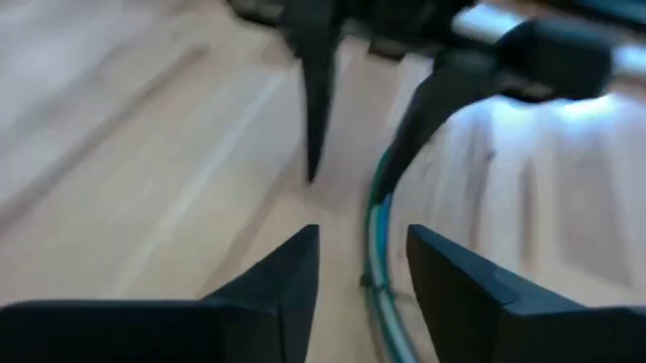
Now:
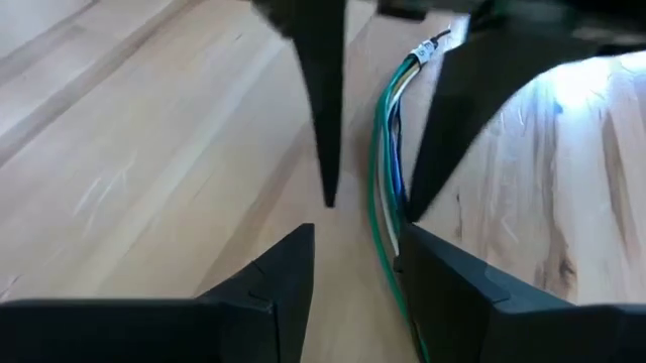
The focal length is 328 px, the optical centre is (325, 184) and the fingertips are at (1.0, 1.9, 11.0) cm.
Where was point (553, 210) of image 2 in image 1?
[476, 236]
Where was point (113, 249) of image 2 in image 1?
[134, 261]
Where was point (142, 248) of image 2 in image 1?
[157, 260]
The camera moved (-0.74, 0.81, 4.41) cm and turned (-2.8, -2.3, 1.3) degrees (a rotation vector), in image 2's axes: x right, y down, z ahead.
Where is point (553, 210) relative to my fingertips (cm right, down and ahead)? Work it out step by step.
Match in image 1: (476, 236)
Lens distortion: small
Corrected for the turn = (476, 236) rotated by (2.8, 2.3, -1.3) degrees = (492, 217)
Shift in x = 492 - 553 = -61 px
Pixels from centre = 492 - 325 = 167 px
Depth = (focal length * move right - pixels from centre * move ahead) / shift = (328 * (-0.74) - 167 * 4.41) / (-61) = (-242.72 - 736.47) / (-61) = -979.19 / (-61) = 16.1 cm
Right of the camera ≈ 11.4 cm
Down from the camera ≈ 1.3 cm
Offset = (right, down, depth) - fingertips = (11.4, 1.3, 16.1) - (1.0, 1.9, 11.0) = (10.4, -0.6, 5.1) cm
Between the fingers? no
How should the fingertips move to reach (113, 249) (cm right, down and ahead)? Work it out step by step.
Match in image 1: (134, 261)
Lens distortion: small
Corrected for the turn = (134, 261) rotated by (2.8, 2.3, -1.3) degrees = (155, 247)
Shift in x = 155 - 113 = 42 px
Pixels from centre = 155 - 325 = -170 px
Depth = (focal length * move right - pixels from centre * move ahead) / shift = (328 * (-0.74) - (-170) * 4.41) / 42 = (-242.72 - (-749.7)) / 42 = 506.98 / 42 = 12.1 cm
Right of the camera = (x - centre x) * depth / focal length = (113 - 325) * 12.1 / 328 = -7.8 cm
Down from the camera = (y - centre y) * depth / focal length = (249 - 184) * 12.1 / 328 = 2.4 cm
Offset = (right, down, depth) - fingertips = (-7.8, 2.4, 12.1) - (1.0, 1.9, 11.0) = (-8.8, 0.5, 1.1) cm
Between the fingers? no
